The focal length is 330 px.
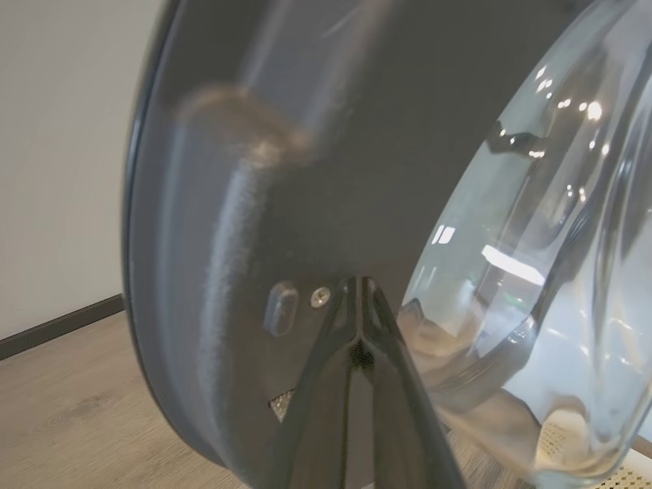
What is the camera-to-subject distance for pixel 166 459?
570mm

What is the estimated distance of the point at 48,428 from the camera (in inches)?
24.11

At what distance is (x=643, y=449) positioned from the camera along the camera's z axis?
41.3 cm

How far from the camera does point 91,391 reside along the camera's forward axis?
65.7 centimetres

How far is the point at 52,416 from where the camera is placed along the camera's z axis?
2.044ft

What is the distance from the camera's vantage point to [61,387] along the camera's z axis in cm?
65.9

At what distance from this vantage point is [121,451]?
589 mm
